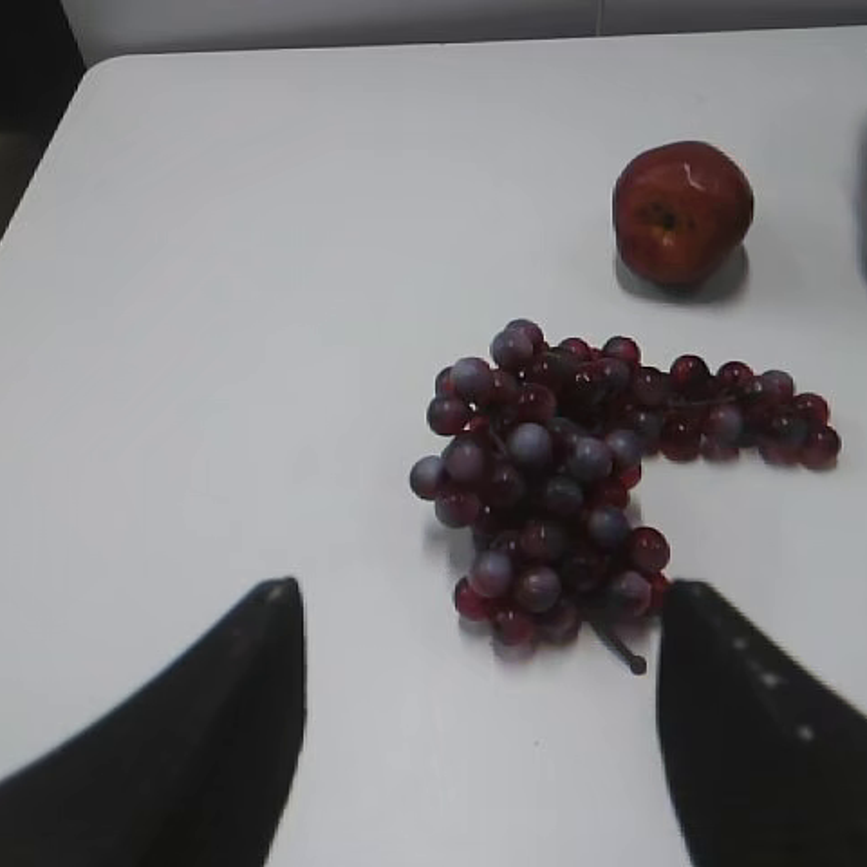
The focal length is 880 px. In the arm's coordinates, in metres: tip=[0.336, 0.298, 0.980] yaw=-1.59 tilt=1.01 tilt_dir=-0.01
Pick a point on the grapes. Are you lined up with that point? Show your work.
Grapes: pixel (539, 492)
Spot straight below the gripper: below the picture
Error right in the picture ≈ 0.025 m
Error up in the picture ≈ 0.136 m
Picture right, in the arm's axes = (cos(yaw), sin(yaw)) = (cos(-1.59), sin(-1.59)) = (-0.019, -1.000)
Picture up, in the arm's axes = (-sin(yaw), cos(yaw)) = (1.000, -0.019)
Move = error right × picture right + error up × picture up = 0.025 × (-0.019, -1.000) + 0.136 × (1.000, -0.019) = (0.136, -0.028) m
New position = tip + move = (0.336, 0.298) + (0.136, -0.028) = (0.472, 0.270) m
Length of the move = √(0.136² + (-0.028)²) = 0.139 m
Lined up (within 0.02 m)? 0.139 ≥ 0.02, so no
